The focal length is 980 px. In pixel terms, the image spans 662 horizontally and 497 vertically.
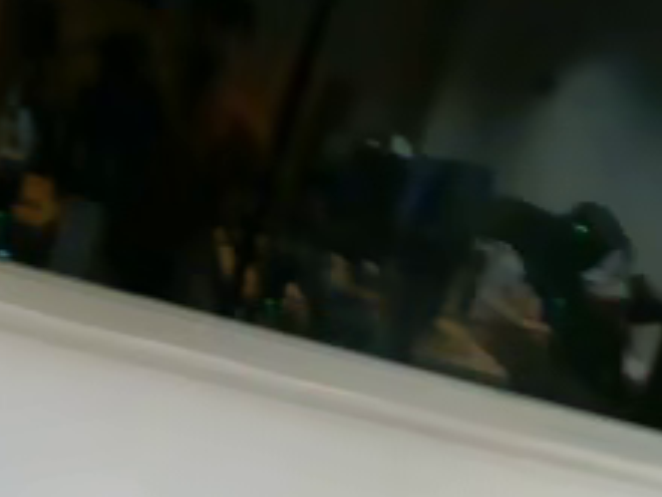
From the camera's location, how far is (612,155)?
2.523 ft

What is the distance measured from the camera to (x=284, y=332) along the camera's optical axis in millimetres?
659

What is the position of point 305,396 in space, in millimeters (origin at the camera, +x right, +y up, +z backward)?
(-16, -94, -615)

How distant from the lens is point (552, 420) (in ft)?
2.210

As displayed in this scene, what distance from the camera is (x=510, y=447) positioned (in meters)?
0.650

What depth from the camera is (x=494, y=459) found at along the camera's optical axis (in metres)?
0.647

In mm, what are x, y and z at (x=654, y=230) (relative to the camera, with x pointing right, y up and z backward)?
(256, 13, -778)

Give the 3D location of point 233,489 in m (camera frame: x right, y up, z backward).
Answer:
(-0.063, -0.155, -0.615)

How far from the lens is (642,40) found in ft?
2.439

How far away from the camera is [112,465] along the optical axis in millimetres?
597

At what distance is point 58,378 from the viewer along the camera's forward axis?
1.906 feet

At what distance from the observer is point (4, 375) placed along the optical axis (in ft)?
1.884
